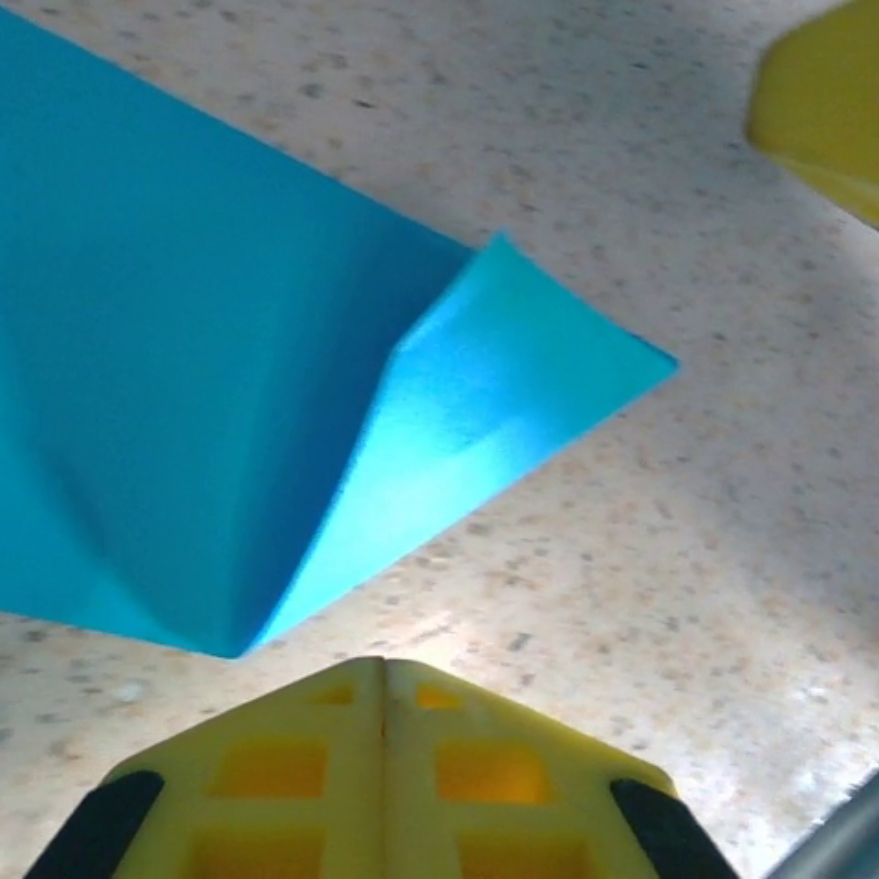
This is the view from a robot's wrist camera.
the move, not forward, that aims the claw at the paper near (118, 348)? Report lengths in m.
0.050 meters left and 0.028 meters up in the gripper's own frame.

Along the approach direction, how far is the paper past the fingertips? Report lengths in m.
0.056 meters more.

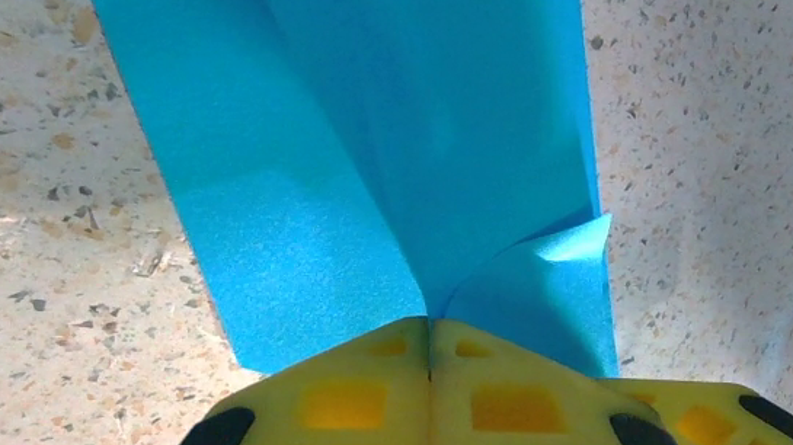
the move, not forward, that aims the claw at the folded thin cyan-blue paper sheet near (395, 42)? Report lengths in m.
0.007 meters left and 0.040 meters up in the gripper's own frame.

Along the approach direction, how far is the folded thin cyan-blue paper sheet near (395, 42) past the fingertips? Report lengths in m.
0.039 meters more.

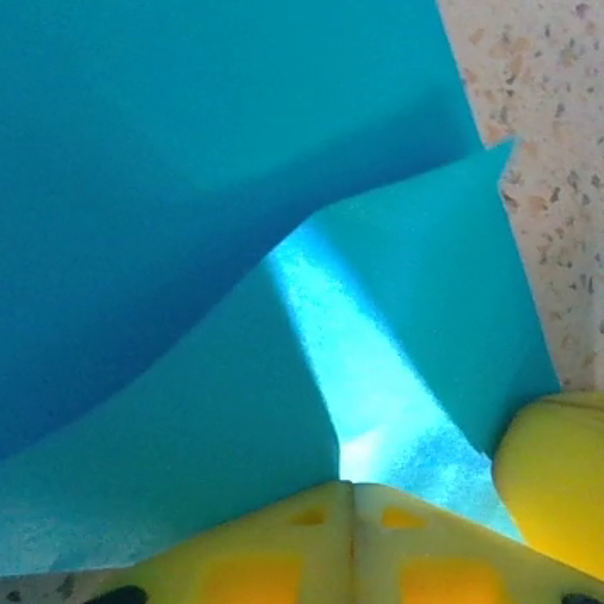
the move, not forward, that aims the claw at the paper near (55, 177)? Report lengths in m.
0.031 meters left and 0.051 meters up in the gripper's own frame.

